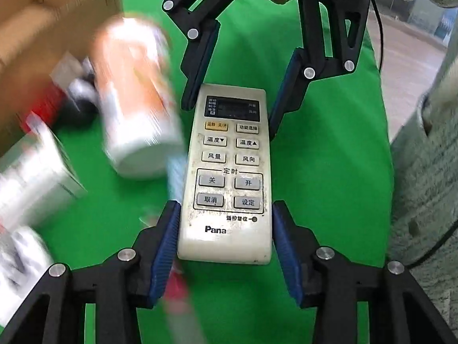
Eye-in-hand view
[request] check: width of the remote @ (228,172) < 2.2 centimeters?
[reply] No
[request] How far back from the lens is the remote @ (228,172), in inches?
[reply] 4.8 inches, roughly.
